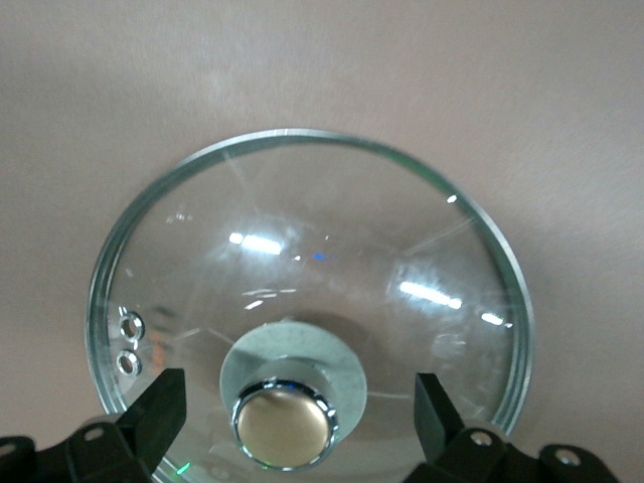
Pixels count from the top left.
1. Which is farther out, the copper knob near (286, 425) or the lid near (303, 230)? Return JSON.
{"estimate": "lid"}
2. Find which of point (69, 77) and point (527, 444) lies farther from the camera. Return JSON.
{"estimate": "point (527, 444)"}
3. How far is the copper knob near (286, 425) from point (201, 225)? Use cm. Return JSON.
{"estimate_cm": 10.8}
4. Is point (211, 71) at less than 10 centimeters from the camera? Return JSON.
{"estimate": false}
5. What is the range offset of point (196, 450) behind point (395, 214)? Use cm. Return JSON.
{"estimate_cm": 3.7}
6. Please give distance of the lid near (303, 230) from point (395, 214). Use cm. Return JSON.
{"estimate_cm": 4.8}
